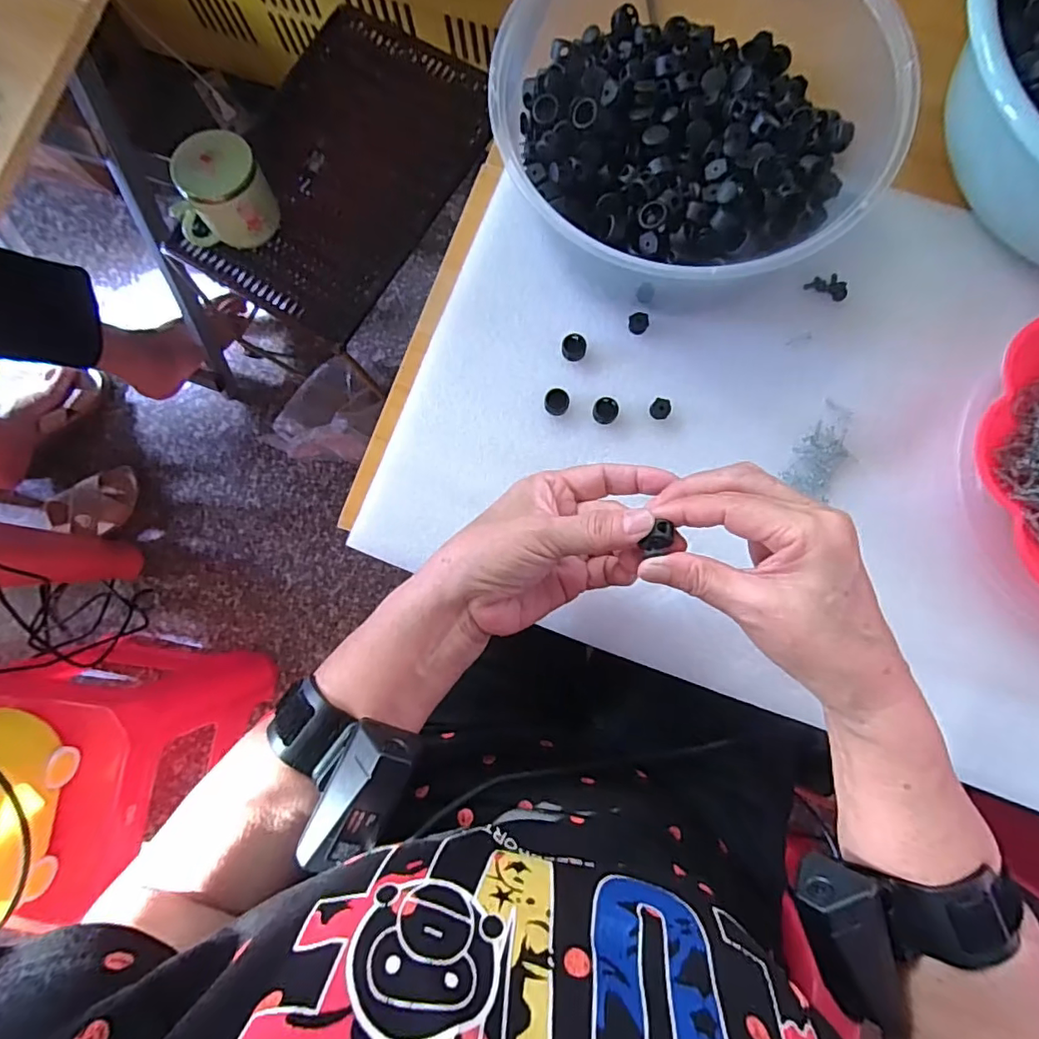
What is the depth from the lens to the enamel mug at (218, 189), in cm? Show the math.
Edge pixels: (225, 129), (226, 246)
True span parallel to the image plane ≈ 12.6 cm
Span in pixels = sqrt((226 - 225)^2 + (246 - 129)^2) = 117 px
Focal length ≈ 550 px
Distance = focal length * true span / span in pixels = 550 * 12.6 / 117 = 59.2 cm
